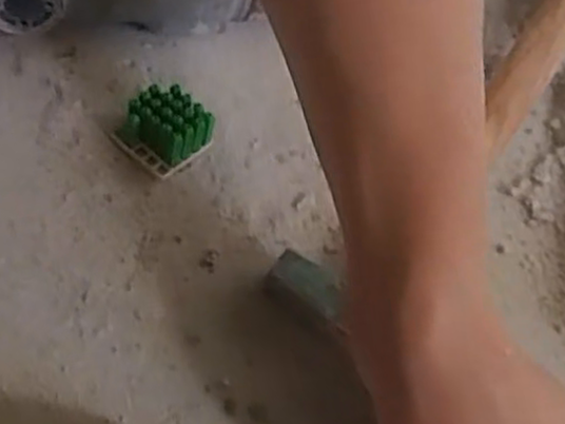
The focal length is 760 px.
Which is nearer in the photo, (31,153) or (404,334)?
(404,334)

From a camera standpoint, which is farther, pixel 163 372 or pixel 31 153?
pixel 31 153

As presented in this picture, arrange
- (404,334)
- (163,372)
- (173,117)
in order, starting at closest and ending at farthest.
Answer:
(404,334)
(163,372)
(173,117)

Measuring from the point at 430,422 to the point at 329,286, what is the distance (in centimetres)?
10.4

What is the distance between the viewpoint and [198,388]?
35.2cm

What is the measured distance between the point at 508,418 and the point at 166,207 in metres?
0.194

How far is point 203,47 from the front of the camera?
455mm

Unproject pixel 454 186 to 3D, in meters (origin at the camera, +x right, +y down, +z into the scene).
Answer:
(0.057, -0.010, 0.276)

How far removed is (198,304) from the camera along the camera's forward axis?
0.371 metres

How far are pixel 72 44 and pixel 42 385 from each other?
0.207 metres

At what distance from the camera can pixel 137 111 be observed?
0.391 metres

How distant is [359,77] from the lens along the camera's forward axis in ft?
0.924

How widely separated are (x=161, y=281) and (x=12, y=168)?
0.105 meters

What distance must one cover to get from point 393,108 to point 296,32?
0.049 metres

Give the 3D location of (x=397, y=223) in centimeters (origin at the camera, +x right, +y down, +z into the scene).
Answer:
(3.8, 0.3, 27.8)

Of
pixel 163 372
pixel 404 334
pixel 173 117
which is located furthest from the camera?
pixel 173 117

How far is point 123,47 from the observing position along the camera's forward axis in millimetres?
444

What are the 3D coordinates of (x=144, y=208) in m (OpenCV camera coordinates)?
(-0.073, -0.002, 0.391)

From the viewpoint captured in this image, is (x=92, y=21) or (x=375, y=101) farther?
(x=92, y=21)

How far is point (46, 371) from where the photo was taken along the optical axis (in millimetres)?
341

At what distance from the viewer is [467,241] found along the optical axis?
0.276 m

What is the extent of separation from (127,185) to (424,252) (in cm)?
18.0

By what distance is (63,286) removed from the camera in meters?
0.362
